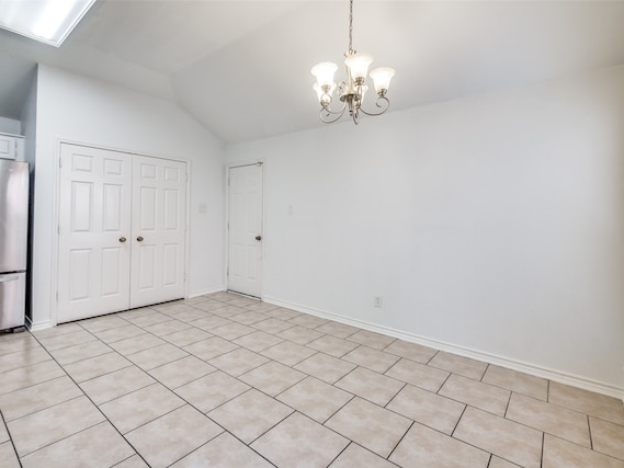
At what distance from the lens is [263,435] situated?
1.81 m

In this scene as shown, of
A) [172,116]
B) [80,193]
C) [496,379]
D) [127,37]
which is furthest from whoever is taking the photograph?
[172,116]

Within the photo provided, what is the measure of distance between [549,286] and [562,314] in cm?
22

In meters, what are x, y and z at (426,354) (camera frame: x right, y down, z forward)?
(1.06, 1.13, 3.01)

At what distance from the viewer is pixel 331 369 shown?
104 inches

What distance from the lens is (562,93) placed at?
255 cm

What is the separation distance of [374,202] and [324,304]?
144cm

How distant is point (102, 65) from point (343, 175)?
3.00 metres

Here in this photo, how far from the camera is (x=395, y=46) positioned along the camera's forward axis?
2.68 m

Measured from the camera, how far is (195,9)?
2.67 meters

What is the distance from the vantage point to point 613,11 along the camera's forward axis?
209cm

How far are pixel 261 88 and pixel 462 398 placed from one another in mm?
3591

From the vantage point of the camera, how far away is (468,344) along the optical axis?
2.98 meters

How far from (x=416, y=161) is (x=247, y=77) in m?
2.09

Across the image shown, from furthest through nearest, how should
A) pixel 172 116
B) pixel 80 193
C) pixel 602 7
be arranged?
pixel 172 116 → pixel 80 193 → pixel 602 7

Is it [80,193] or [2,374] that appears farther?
[80,193]

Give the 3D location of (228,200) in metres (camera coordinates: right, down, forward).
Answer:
(-1.38, -0.56, 5.15)

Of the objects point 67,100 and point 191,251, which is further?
point 191,251

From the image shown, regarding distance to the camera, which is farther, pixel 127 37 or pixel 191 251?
pixel 191 251

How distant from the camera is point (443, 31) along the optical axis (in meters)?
2.48

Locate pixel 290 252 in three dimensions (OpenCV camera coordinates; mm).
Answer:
(-313, 259, 4385)

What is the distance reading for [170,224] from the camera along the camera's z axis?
448 centimetres

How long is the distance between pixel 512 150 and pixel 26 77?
5.07 meters
